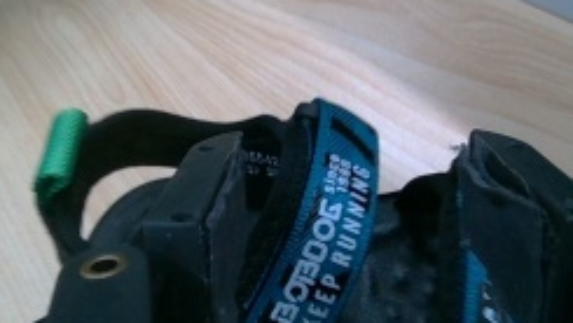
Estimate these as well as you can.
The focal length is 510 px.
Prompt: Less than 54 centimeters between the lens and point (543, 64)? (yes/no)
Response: Yes.

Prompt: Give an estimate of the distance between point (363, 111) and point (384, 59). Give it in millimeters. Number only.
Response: 33

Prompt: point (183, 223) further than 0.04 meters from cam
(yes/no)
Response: Yes.

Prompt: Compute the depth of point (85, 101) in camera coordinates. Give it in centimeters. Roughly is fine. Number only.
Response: 27

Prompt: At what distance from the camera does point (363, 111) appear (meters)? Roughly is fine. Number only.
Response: 0.23

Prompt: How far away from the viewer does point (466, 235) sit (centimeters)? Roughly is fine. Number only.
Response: 10

